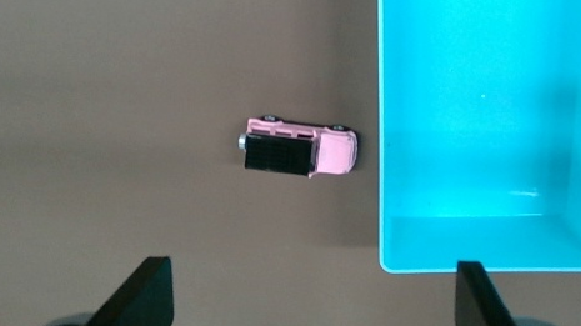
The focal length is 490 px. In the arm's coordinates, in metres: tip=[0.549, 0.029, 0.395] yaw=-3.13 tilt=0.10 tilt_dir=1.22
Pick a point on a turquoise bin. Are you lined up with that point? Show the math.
Turquoise bin: at (510, 48)
Where the gripper would land: (349, 74)
Offset right in the picture ≈ 0.181 m
Offset up in the picture ≈ 0.029 m
Picture right, in the arm's axes = (cos(yaw), sin(yaw)) = (cos(-3.13), sin(-3.13)) = (-1.000, -0.012)
Picture up, in the arm's axes = (-sin(yaw), cos(yaw)) = (0.012, -1.000)
Move = offset right · picture right + offset up · picture up = 0.181 · (-1.000, -0.012) + 0.029 · (0.012, -1.000) = (-0.181, -0.031) m
New position = tip + move = (0.549, 0.029) + (-0.181, -0.031) = (0.368, -0.002) m
Length of the move = √((-0.181)² + (-0.031)²) = 0.184 m
Lined up (within 0.02 m)? 0.184 ≥ 0.02, so no
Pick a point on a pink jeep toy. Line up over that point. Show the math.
Pink jeep toy: at (276, 145)
Where the gripper would land: (349, 74)
Offset right in the picture ≈ -0.079 m
Offset up in the picture ≈ -0.069 m
Picture right, in the arm's axes = (cos(yaw), sin(yaw)) = (cos(-3.13), sin(-3.13)) = (-1.000, -0.012)
Picture up, in the arm's axes = (-sin(yaw), cos(yaw)) = (0.012, -1.000)
Move = offset right · picture right + offset up · picture up = -0.079 · (-1.000, -0.012) + (-0.069) · (0.012, -1.000) = (0.078, 0.070) m
New position = tip + move = (0.549, 0.029) + (0.078, 0.070) = (0.627, 0.099) m
Length of the move = √(0.078² + 0.070²) = 0.105 m
Lined up already (within 0.02 m)? 0.105 ≥ 0.02, so no
